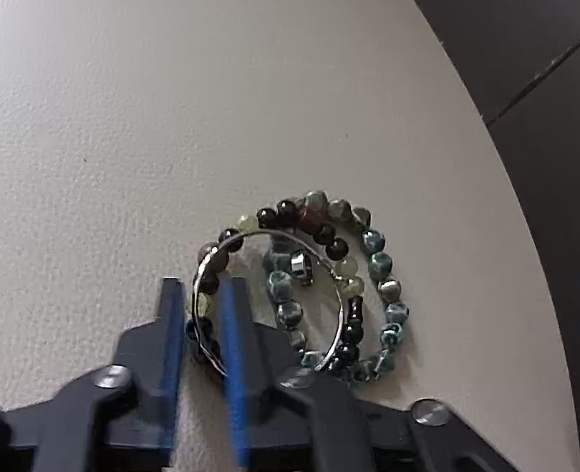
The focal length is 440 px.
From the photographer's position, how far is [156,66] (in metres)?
0.138

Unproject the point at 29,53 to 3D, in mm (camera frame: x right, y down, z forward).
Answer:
(-85, -59, 118)

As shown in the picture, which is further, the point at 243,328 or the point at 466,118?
the point at 466,118

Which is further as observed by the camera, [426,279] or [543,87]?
[543,87]

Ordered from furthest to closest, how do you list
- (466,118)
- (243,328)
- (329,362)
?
1. (466,118)
2. (329,362)
3. (243,328)

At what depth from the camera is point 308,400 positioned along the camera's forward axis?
0.076m

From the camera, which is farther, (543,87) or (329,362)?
(543,87)

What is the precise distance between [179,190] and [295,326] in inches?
2.07

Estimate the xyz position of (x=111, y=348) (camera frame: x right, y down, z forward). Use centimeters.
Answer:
(-4.3, 2.9, 10.2)

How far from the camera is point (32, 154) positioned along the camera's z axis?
109mm

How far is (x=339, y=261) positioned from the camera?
0.137m

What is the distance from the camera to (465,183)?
183 millimetres

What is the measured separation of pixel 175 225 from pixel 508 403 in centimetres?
14.5

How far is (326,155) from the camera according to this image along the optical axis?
0.155m

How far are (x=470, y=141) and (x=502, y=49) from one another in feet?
1.375

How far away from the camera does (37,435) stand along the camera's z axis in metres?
0.062

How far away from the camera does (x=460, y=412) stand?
142 millimetres

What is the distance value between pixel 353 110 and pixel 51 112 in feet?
0.367

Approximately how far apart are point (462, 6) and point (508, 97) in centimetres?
14.9

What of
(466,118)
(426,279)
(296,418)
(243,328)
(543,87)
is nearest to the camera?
(296,418)

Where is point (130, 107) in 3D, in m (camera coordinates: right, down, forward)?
(-0.050, -0.040, 0.128)

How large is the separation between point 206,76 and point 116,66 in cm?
3.2

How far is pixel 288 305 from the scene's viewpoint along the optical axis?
0.415ft
